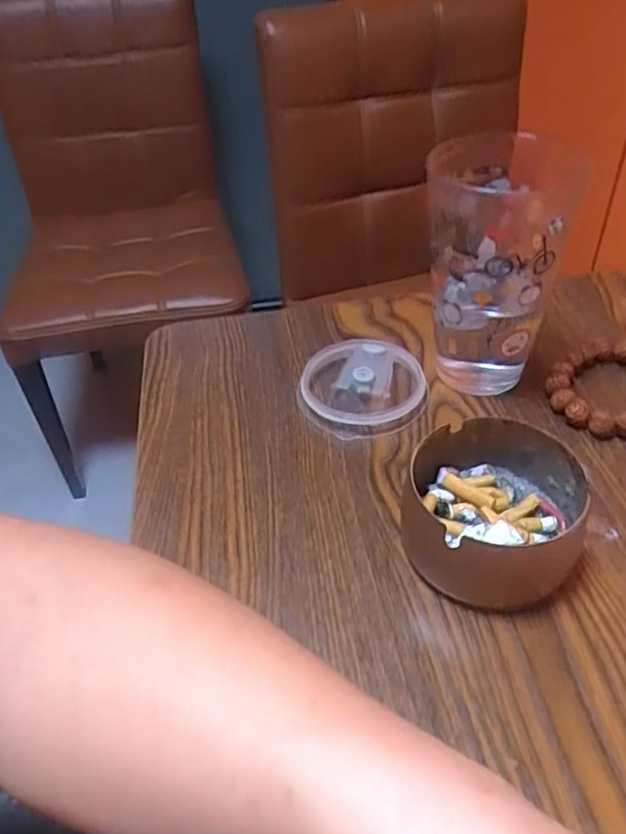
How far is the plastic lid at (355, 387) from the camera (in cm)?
42.6
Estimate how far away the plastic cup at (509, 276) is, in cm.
40.5
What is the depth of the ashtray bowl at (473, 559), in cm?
32.6
